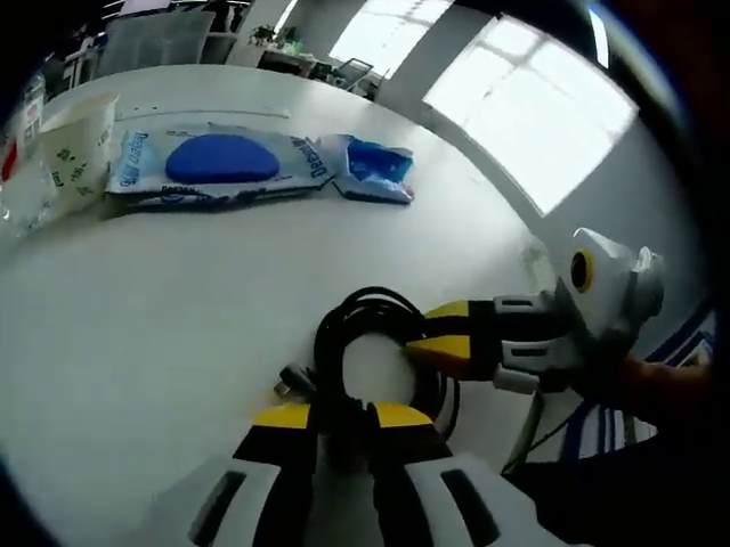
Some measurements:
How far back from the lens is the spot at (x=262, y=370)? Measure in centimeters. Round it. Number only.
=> 13
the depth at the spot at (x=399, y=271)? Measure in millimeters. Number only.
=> 217
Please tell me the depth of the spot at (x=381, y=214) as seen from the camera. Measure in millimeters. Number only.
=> 252
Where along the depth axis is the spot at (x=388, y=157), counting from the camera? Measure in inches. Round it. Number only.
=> 11
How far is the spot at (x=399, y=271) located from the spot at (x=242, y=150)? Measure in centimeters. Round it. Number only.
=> 19
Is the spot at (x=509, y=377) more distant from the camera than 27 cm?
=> no
